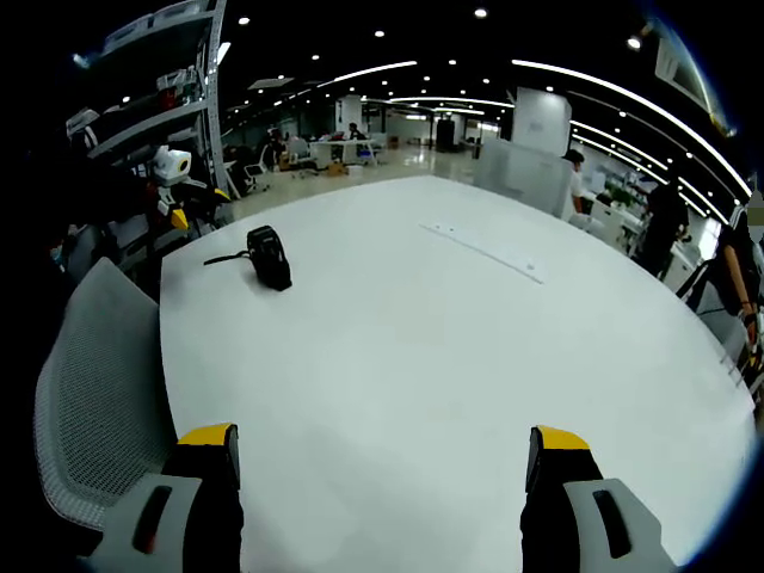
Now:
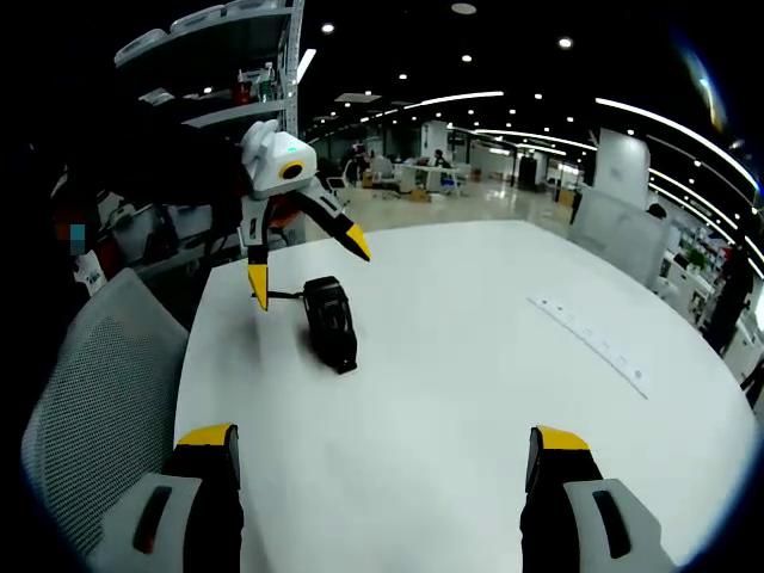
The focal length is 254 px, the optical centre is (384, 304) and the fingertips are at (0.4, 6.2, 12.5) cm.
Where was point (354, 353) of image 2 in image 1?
[289, 275]
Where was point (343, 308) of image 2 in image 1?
[277, 242]
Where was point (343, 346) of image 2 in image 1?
[280, 271]
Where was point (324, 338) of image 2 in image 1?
[266, 266]
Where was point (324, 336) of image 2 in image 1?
[266, 265]
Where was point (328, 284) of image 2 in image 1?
[264, 229]
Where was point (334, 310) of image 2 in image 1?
[271, 244]
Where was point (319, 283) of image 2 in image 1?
[257, 230]
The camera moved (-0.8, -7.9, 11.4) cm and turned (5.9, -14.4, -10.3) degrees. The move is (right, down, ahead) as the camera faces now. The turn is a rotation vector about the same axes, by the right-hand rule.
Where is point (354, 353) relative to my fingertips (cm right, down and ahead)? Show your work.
Same point in image 1: (289, 275)
Lens distortion: too large to triangulate
Depth: about 28.4 cm
Right of the camera = (x - centre x) * depth / focal length = (354 - 384) * 28.4 / 254 = -3.4 cm
Down from the camera = (y - centre y) * depth / focal length = (353 - 304) * 28.4 / 254 = 5.5 cm
From the fingertips = (right, down, depth) - fingertips = (-3.4, 5.5, 28.4) - (0.4, 6.2, 12.5) = (-3.8, -0.7, 15.9) cm
Between the fingers? no
